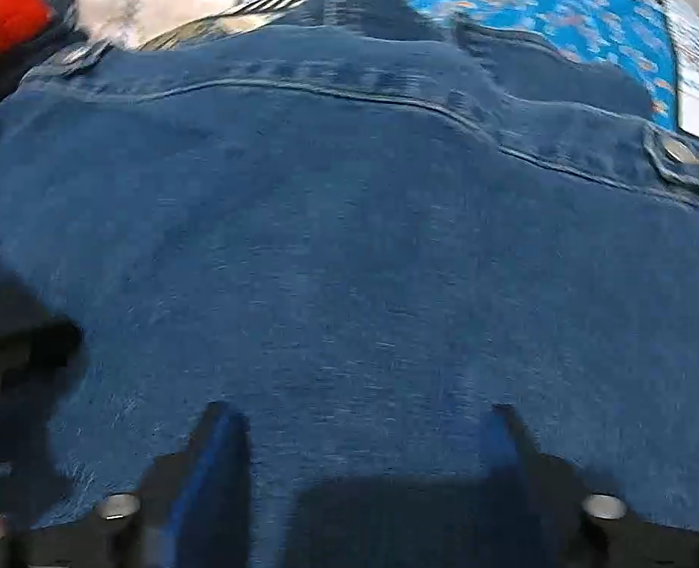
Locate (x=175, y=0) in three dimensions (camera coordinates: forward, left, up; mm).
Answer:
(348, 159, 260)

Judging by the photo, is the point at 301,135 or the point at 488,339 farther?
the point at 301,135

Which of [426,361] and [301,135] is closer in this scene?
[426,361]

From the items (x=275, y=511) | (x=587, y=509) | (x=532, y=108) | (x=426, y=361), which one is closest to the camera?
(x=587, y=509)

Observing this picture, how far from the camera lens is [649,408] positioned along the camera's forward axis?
0.411 feet

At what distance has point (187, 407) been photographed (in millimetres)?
126

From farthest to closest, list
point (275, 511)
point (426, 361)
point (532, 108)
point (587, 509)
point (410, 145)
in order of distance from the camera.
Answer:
point (532, 108) → point (410, 145) → point (426, 361) → point (275, 511) → point (587, 509)

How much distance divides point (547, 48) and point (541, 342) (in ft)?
0.56

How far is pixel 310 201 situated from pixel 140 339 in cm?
7.3

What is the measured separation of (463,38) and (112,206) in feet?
0.61

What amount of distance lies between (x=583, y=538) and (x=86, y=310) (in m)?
0.15

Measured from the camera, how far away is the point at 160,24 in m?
0.35

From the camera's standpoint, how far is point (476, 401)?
129mm

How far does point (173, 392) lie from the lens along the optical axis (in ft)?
0.42

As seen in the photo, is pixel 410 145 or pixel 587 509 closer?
pixel 587 509

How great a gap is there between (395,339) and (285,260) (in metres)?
0.04

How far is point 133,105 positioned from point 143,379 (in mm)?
125

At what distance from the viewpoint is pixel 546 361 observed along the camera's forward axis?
0.443ft

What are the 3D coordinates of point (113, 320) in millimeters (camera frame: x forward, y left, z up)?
(138, 77, -11)

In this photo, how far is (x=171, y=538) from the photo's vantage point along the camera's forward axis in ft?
0.21

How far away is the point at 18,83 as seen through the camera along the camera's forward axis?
24.6cm

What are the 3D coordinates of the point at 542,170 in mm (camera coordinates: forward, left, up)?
(162, -73, 43)

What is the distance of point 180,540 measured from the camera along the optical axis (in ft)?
0.21
